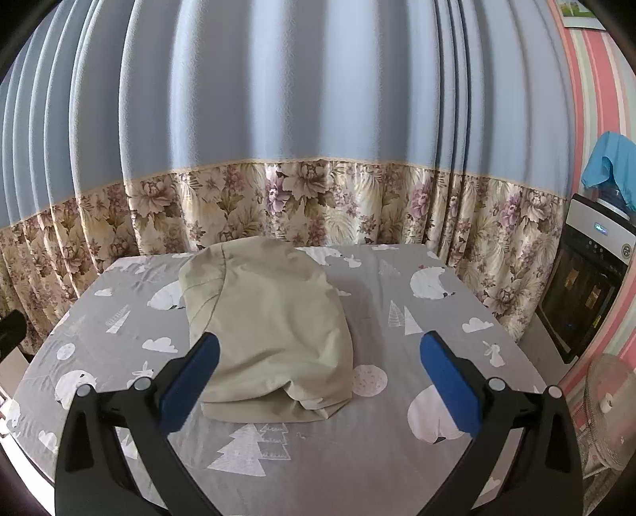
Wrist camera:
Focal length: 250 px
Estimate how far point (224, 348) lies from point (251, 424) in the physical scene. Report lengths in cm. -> Around 10.6 centimetres.
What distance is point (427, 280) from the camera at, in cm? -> Around 53.5 centimetres.
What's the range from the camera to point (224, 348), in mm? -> Around 260 millimetres.
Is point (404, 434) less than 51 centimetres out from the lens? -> Yes.
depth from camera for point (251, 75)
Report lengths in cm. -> Around 52.4 centimetres.
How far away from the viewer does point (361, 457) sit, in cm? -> Around 21.1 centimetres.
